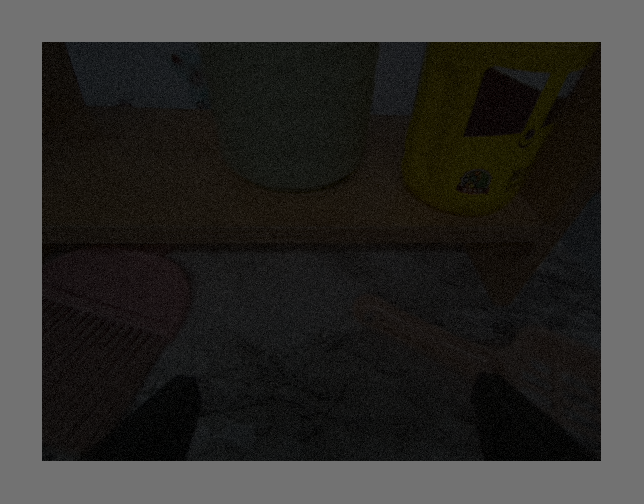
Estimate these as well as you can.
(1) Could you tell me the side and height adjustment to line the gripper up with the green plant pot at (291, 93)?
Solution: left by 1.9 centimeters and up by 7.8 centimeters
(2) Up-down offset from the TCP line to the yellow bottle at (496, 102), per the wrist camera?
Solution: up by 7.5 centimeters
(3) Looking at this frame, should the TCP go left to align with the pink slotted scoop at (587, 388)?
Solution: no
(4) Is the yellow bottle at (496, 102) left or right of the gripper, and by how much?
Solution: right by 7.7 centimeters
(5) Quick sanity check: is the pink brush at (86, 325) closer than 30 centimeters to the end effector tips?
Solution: yes
